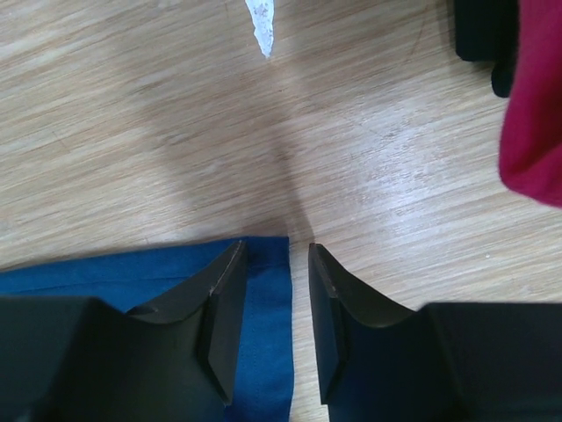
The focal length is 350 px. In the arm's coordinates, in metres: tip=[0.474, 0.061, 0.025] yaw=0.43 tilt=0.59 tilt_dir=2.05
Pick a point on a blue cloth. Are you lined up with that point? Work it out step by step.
Blue cloth: at (127, 279)
Spot straight below the gripper: (276, 247)
Offset right in the image ~ -0.071 m
Offset up in the image ~ -0.018 m
Image right, in the arm's axes = (cos(yaw), sin(yaw)) = (cos(0.43), sin(0.43)) = (0.909, 0.417)
Image up, in the arm's axes = (-sin(yaw), cos(yaw)) = (-0.417, 0.909)
Move = offset right * image right + offset up * image up = -0.071 * (0.909, 0.417) + (-0.018) * (-0.417, 0.909) = (-0.057, -0.046) m
Goal = tip + move = (0.474, 0.061) + (-0.057, -0.046) = (0.417, 0.015) m
Length of the move = sqrt((-0.057)**2 + (-0.046)**2) = 0.073 m
Lined up (within 0.02 m)? 0.073 >= 0.02, so no
